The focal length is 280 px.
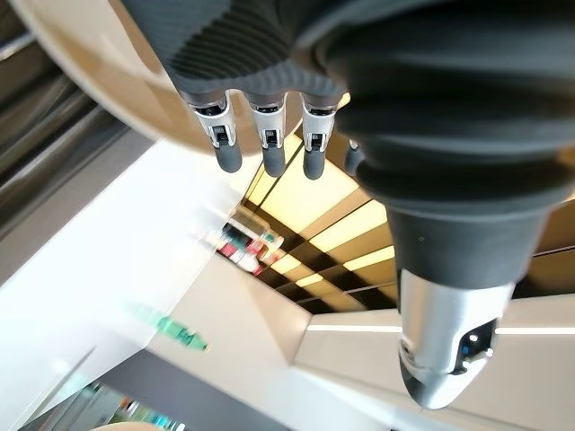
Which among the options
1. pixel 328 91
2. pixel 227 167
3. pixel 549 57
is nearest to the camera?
pixel 549 57

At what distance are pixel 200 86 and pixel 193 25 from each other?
0.081 ft

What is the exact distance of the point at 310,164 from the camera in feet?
0.593

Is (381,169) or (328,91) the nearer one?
(381,169)

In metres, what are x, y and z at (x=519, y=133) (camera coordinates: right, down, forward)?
(0.036, -0.016, 0.045)

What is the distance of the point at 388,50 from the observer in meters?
0.047

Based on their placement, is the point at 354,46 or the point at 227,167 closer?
the point at 354,46

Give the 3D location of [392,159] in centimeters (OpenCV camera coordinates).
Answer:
(2.0, -1.5, 5.7)

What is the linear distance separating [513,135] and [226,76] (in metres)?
0.073

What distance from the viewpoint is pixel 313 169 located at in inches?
7.26

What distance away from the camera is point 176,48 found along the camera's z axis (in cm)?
7.4

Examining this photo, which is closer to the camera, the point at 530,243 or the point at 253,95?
the point at 530,243

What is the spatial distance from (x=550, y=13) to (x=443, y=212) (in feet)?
0.104

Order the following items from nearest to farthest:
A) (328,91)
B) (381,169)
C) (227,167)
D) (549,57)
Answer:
(549,57), (381,169), (328,91), (227,167)

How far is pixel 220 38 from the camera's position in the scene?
0.068m

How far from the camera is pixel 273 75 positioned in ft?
0.261

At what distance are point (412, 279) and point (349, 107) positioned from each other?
0.045m

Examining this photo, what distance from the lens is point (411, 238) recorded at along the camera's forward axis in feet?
0.216

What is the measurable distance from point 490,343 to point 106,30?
24.7 cm

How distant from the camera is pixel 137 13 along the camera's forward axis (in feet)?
0.216

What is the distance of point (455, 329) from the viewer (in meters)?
0.072

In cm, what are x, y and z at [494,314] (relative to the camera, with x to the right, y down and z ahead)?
(4.9, 2.0, 7.0)

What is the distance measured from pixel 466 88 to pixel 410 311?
0.186 feet
